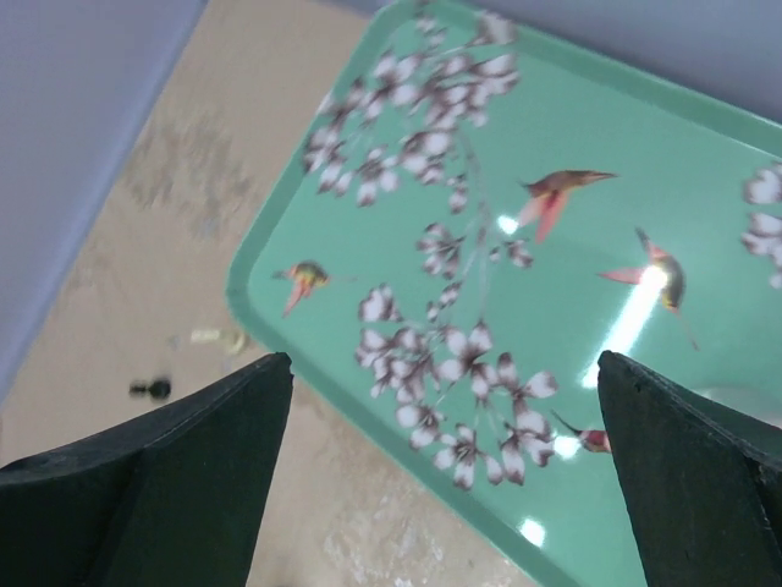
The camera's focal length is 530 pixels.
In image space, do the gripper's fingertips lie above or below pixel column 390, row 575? Above
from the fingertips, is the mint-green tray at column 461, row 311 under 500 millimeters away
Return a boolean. True
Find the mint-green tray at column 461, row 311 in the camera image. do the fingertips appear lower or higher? Lower
